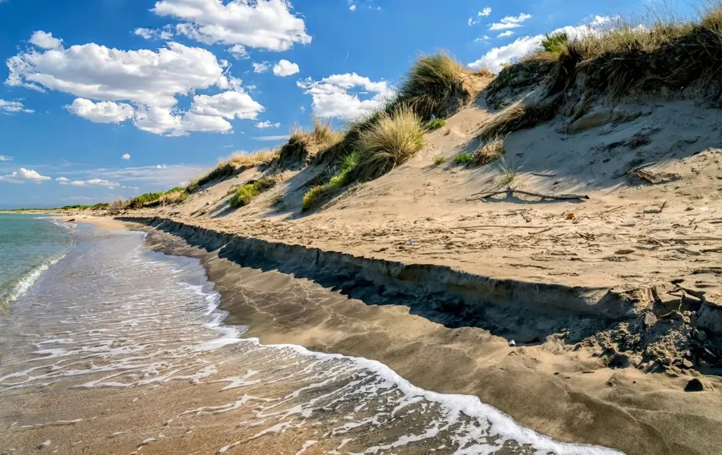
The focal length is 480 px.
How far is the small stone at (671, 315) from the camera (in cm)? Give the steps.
Opposite edges: (659, 317), (684, 317)
True size ≈ 12.8 cm
Size in the image = 684 - 659 = 25 px
Distance = focal length · true size / size in the image = 480 · 12.8 / 25 = 245.8 cm
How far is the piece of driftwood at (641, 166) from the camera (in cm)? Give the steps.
Opposite edges: (626, 173), (656, 161)
True size ≈ 41.2 cm
Size in the image = √((656 - 626)² + (173 - 161)²) = 32 px
Distance = focal length · true size / size in the image = 480 · 41.2 / 32 = 618.0 cm
